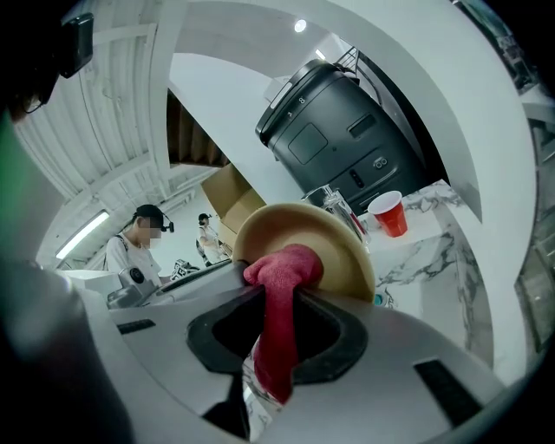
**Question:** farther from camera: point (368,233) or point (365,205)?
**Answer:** point (365,205)

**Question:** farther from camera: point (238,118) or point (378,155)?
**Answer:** point (238,118)

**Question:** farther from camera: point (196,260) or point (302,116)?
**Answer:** point (196,260)

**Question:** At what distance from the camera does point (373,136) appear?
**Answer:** 392 millimeters

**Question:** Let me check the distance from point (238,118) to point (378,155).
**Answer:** 1061 millimeters

